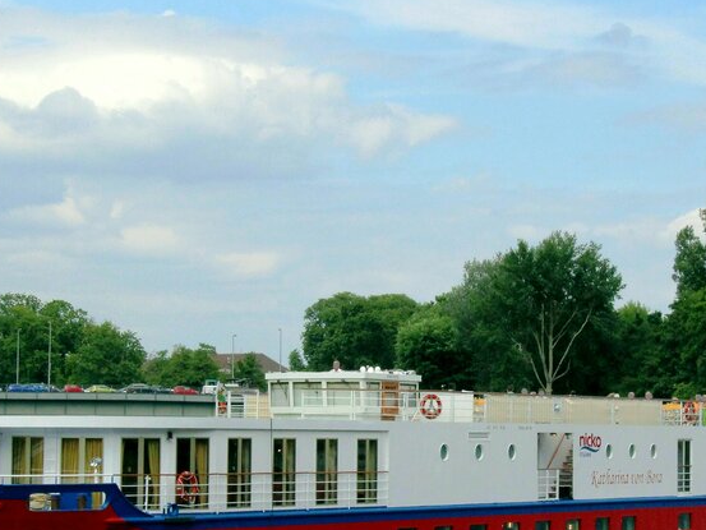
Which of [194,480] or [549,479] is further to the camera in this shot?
[549,479]

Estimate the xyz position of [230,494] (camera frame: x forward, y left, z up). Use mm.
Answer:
(40110, 3257, -6122)

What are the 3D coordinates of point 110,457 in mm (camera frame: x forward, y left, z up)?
(38046, 6096, -4859)

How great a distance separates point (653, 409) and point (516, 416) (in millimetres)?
7948

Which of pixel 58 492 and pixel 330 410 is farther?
pixel 330 410

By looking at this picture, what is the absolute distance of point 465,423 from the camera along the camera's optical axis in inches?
1827

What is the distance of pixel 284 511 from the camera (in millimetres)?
40800

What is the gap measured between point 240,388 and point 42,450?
981 cm

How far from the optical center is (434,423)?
4548 cm

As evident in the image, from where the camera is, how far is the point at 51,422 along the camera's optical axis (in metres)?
37.3

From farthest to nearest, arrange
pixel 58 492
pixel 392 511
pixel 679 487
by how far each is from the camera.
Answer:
pixel 679 487 > pixel 392 511 > pixel 58 492

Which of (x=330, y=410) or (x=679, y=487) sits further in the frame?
(x=679, y=487)

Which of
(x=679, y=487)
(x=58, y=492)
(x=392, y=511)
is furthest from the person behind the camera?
(x=679, y=487)

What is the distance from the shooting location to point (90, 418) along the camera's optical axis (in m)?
37.9

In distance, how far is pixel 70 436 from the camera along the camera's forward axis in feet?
124

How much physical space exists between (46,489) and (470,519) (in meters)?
15.5

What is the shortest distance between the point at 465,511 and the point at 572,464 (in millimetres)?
6156

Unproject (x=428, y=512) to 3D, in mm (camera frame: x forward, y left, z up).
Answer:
(44780, -2248, -7395)

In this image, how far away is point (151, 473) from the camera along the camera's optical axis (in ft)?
127

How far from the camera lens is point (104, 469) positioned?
3795 cm

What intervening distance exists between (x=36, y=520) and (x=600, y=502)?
71.9 ft

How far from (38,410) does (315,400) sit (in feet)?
35.5

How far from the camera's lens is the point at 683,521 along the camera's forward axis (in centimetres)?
5440
